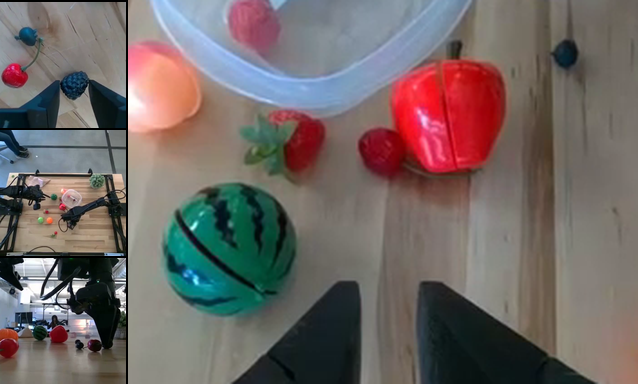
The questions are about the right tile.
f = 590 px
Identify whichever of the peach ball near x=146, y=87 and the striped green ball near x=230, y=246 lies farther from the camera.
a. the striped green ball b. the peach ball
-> b. the peach ball
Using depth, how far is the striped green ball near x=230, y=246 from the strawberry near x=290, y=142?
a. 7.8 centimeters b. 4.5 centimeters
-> a. 7.8 centimeters
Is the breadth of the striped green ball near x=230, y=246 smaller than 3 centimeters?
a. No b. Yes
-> a. No
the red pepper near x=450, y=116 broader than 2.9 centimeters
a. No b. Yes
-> b. Yes
